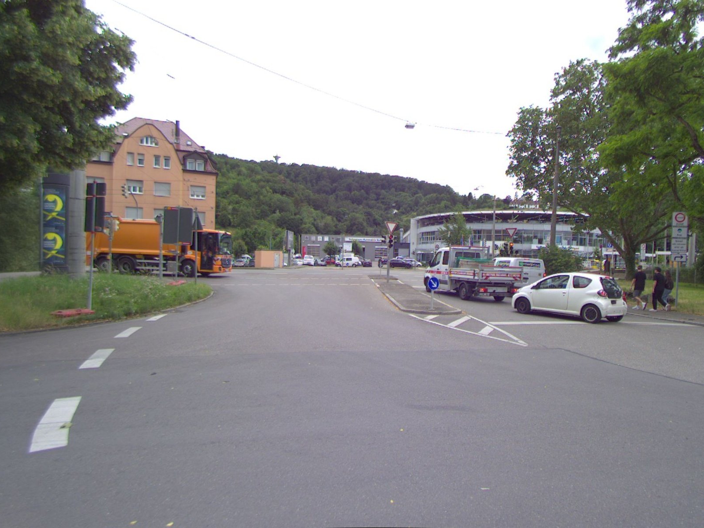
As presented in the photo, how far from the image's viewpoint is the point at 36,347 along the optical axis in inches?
298

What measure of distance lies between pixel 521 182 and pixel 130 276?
105ft

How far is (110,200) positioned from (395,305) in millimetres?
50280

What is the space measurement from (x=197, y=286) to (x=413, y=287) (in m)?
10.1

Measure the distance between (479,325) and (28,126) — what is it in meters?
10.5

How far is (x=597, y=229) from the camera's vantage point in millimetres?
34749

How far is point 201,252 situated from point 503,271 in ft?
59.5

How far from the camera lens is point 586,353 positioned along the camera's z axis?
730 centimetres

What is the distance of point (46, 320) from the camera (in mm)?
10418

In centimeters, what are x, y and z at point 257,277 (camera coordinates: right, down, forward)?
(-538, 76, 2546)

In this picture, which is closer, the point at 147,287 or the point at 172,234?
the point at 147,287

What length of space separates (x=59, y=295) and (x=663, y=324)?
17.6m

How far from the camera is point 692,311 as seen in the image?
15.7 m

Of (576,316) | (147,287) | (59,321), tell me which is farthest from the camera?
(147,287)

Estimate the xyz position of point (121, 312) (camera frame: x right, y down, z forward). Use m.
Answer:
(-6.17, 1.26, 12.14)

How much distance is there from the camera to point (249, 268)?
3306cm

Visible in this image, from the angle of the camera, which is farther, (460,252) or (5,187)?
(460,252)

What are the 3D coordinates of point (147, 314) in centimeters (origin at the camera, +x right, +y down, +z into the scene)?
(-545, 131, 1201)

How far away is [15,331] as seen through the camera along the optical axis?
30.5 ft

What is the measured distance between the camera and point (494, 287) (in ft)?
58.3

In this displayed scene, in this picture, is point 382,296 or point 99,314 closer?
point 99,314

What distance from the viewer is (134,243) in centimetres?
2717

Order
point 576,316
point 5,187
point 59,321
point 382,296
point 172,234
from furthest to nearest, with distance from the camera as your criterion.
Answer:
point 172,234, point 382,296, point 576,316, point 5,187, point 59,321
